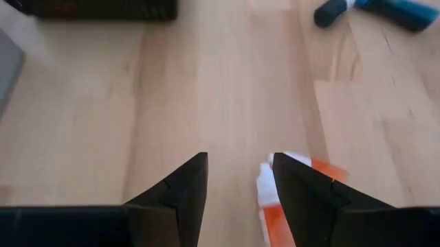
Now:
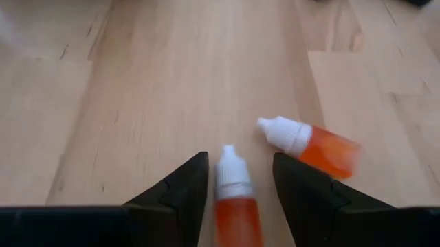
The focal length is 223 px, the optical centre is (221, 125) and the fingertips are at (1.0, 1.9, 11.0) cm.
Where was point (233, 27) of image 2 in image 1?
[249, 59]
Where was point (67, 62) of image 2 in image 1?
[115, 97]
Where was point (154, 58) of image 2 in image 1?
[185, 92]
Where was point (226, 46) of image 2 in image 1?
[244, 79]
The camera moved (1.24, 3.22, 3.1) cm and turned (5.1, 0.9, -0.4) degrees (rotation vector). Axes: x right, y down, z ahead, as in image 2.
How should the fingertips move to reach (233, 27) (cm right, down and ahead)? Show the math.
Match in image 1: (249, 59)
Lens distortion: small
Corrected for the turn = (249, 59) rotated by (-5.1, -0.9, 0.4) degrees = (245, 80)
Shift in y = 80 − 27 = 53 px
Pixels from centre = 80 − 125 = -45 px
Depth = (focal length × move down − pixels from centre × move ahead) / shift = (223 × 3.22 − (-45) × 3.1) / 53 = (718.06 − (-139.5)) / 53 = 857.56 / 53 = 16.2 cm
Right of the camera = (x − centre x) × depth / focal length = (233 − 221) × 16.2 / 223 = 0.9 cm
Down from the camera = (y − centre y) × depth / focal length = (27 − 125) × 16.2 / 223 = -7.1 cm
Offset = (right, down, depth) − fingertips = (0.9, -7.1, 16.2) − (1.0, 1.9, 11.0) = (-0.1, -9.0, 5.2) cm
If I closed now, would that point be between the fingertips? no
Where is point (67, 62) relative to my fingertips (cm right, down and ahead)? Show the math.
Match in image 1: (115, 97)
Lens distortion: small
Corrected for the turn = (115, 97) rotated by (-5.1, -0.9, 0.4) degrees = (112, 116)
Shift in y = 116 − 62 = 54 px
Pixels from centre = 116 − 125 = -9 px
Depth = (focal length × move down − pixels from centre × move ahead) / shift = (223 × 3.22 − (-9) × 3.1) / 54 = (718.06 − (-27.9)) / 54 = 745.96 / 54 = 13.8 cm
Right of the camera ≈ -9.7 cm
Down from the camera ≈ -4.0 cm
Offset = (right, down, depth) − fingertips = (-9.7, -4.0, 13.8) − (1.0, 1.9, 11.0) = (-10.7, -5.9, 2.8) cm
If I closed now, would that point be between the fingertips? no
